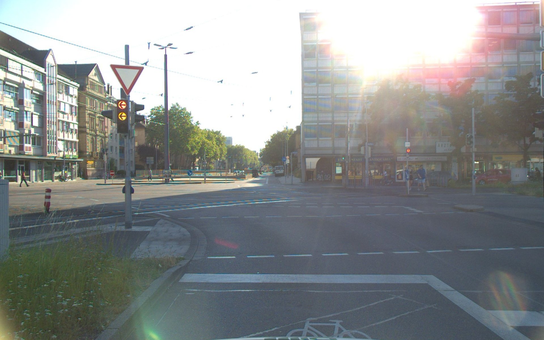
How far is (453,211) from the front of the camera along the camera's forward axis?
53.6ft

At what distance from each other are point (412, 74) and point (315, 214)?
42945mm

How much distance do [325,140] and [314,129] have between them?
1.82m

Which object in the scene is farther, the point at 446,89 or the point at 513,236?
the point at 446,89

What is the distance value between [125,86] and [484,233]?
31.1 ft

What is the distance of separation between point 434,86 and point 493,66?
717cm

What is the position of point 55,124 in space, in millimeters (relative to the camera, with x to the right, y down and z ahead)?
(-34831, -6390, 72058)

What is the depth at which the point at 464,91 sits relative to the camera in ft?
159

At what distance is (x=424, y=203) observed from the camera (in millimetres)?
19642

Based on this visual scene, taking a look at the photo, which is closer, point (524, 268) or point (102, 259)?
point (102, 259)

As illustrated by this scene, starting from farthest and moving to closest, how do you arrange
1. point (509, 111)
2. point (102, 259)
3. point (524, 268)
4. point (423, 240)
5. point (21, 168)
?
point (21, 168)
point (509, 111)
point (423, 240)
point (524, 268)
point (102, 259)

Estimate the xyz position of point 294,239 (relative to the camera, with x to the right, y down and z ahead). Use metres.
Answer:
(0.39, 1.51, 10.00)

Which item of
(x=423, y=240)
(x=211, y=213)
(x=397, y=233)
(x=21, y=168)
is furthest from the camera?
(x=21, y=168)

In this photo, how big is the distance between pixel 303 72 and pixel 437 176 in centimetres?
2312

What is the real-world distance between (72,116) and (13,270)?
269 feet

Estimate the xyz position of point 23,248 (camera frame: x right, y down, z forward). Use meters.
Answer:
(-3.23, 0.99, 5.84)

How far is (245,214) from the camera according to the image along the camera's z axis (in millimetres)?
15462

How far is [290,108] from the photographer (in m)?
29.3

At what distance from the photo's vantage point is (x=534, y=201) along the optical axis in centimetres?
2047

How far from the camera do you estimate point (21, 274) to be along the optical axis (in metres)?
4.78

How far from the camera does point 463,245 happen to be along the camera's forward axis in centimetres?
935

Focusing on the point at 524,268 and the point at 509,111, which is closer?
the point at 524,268

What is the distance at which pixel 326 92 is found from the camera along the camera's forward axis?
55.3 m
